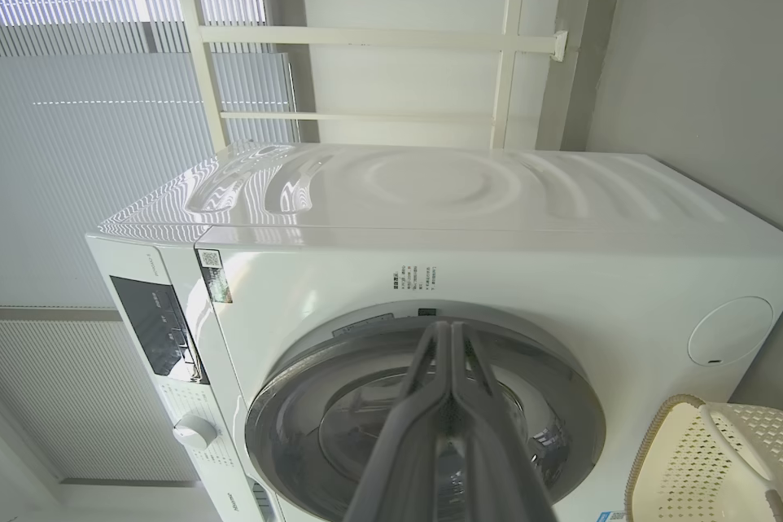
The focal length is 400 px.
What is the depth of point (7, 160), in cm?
116.6
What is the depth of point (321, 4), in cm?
99.6
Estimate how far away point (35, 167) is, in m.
1.18
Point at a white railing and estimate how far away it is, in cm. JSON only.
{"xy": [505, 42], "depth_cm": 100.3}
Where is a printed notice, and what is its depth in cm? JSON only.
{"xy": [415, 276], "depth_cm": 41.0}
